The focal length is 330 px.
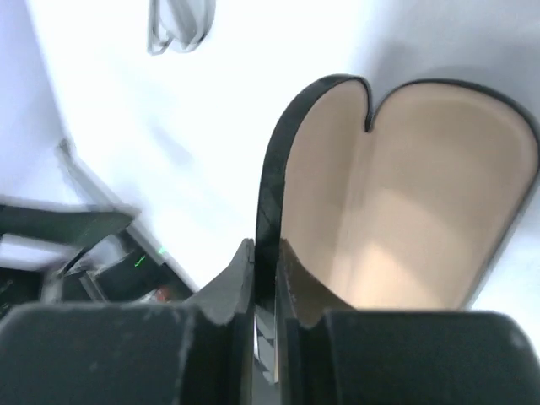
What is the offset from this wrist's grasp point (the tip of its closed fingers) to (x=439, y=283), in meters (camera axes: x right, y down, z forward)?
(0.079, 0.018, 0.001)

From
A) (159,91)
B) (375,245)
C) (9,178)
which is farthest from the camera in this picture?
(9,178)

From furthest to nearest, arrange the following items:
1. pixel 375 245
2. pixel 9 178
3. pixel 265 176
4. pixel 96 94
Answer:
pixel 9 178 > pixel 96 94 > pixel 375 245 > pixel 265 176

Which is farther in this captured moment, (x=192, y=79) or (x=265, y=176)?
(x=192, y=79)

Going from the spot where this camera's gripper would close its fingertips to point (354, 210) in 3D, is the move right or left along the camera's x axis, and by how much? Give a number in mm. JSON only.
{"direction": "right", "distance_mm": 44}

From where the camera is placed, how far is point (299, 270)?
10.4cm

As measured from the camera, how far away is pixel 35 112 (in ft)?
1.816

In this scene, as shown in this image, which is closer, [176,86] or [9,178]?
[176,86]

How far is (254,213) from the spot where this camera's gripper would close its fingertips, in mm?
99

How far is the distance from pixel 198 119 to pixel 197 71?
0.117ft

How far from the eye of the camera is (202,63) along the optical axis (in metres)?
0.215

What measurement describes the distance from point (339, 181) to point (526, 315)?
97 millimetres

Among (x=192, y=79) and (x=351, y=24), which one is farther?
(x=192, y=79)

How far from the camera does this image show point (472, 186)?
12.4 centimetres

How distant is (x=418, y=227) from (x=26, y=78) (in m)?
0.622

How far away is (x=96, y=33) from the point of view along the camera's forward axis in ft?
0.988

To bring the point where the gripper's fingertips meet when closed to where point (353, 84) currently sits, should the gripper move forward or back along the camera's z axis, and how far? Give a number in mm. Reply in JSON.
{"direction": "back", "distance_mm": 26}

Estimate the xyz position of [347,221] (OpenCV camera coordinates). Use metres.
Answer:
(0.039, 0.007, 0.171)

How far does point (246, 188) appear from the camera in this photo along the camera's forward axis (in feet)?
0.786

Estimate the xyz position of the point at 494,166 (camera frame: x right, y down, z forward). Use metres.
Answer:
(0.080, -0.014, 0.116)

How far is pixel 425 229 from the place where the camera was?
0.145 meters

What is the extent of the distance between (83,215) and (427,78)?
21.0 cm

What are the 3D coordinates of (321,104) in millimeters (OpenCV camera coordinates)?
(18, -37, 118)

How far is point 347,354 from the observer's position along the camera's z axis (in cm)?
3.4

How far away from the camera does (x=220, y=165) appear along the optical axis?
250 mm

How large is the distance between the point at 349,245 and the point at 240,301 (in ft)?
0.360

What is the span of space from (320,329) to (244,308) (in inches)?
1.57
